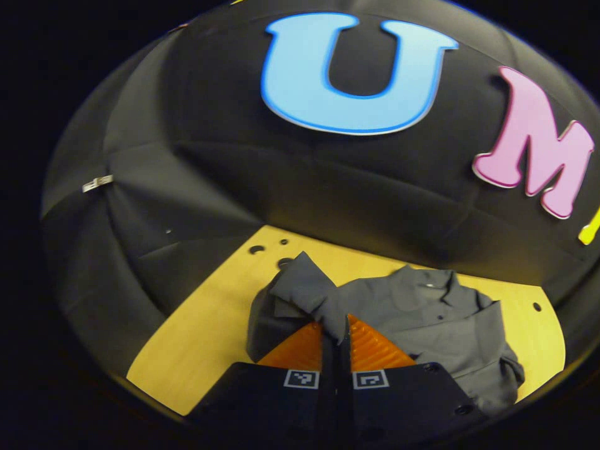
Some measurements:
**Question:** Please report the distance between the lens and pixel (229, 265).
**Answer:** 47.6 cm.

**Question:** Compared with pixel (475, 284), is pixel (317, 97) closer to the camera? Yes or no?
**Answer:** Yes.

**Question:** Now find how far pixel (475, 284) is from pixel (317, 97).
**Answer:** 64.9 cm.

**Question:** Say the depth of pixel (467, 167).
**Answer:** 24.0 cm.

**Question:** Find the distance between pixel (382, 275) and the camera.
**Answer:** 44.5 cm.

**Question:** closer to camera: pixel (419, 142) or pixel (216, 220)?
**Answer:** Pixel (419, 142).

